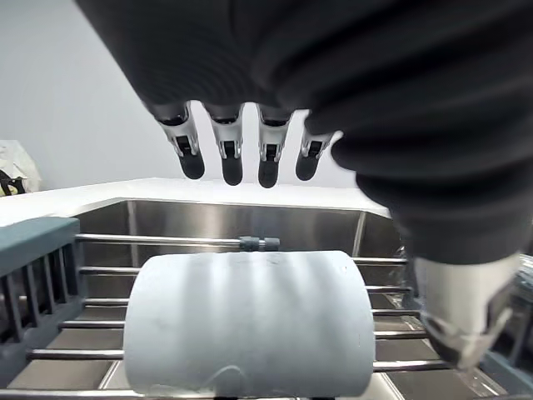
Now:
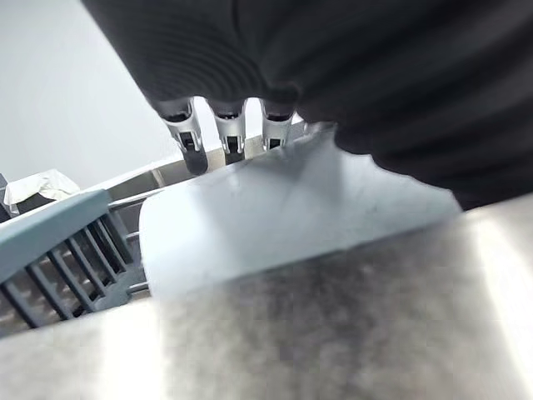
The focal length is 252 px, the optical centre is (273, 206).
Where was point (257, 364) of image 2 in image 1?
out of view
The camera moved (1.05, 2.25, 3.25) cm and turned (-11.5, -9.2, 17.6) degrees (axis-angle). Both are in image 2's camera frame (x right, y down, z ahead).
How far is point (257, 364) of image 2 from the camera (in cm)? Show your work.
Same point in image 1: out of view, so can't triangulate
Estimated depth ≈ 4.9 cm
